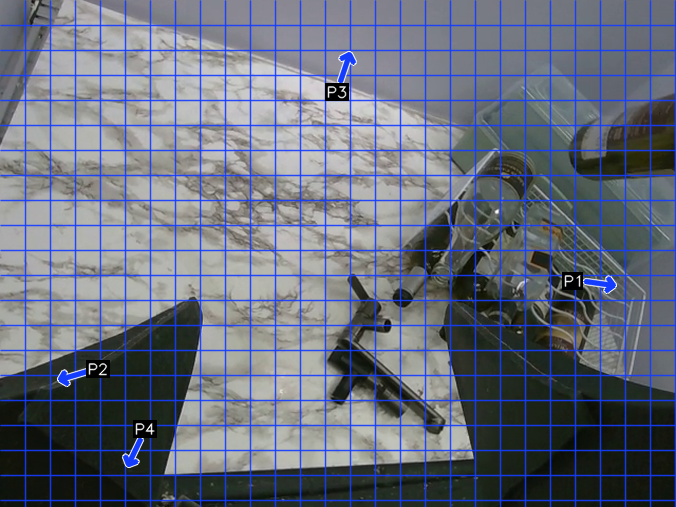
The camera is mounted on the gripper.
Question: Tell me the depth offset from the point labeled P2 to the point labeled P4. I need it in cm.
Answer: 2.0 centimetres

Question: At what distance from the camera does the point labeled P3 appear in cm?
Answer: 81.6 centimetres

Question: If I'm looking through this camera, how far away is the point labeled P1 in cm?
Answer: 74.6 centimetres

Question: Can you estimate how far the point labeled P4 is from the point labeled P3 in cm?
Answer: 85.2 centimetres

